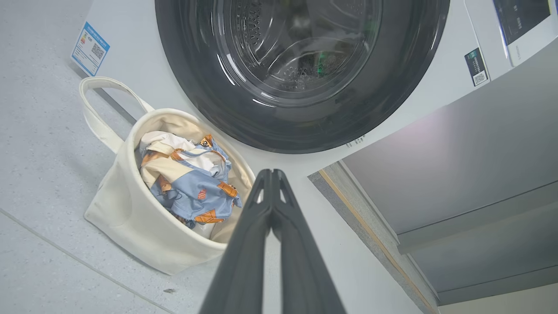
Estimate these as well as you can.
Between the spot at pixel (448, 49) and the spot at pixel (342, 247), the nearer to the camera turns out to be the spot at pixel (448, 49).
Out of the spot at pixel (346, 115) and the spot at pixel (194, 301), closest to the camera is the spot at pixel (346, 115).
The distance of the spot at pixel (342, 247) from the spot at pixel (483, 172) is about 44.1 inches.
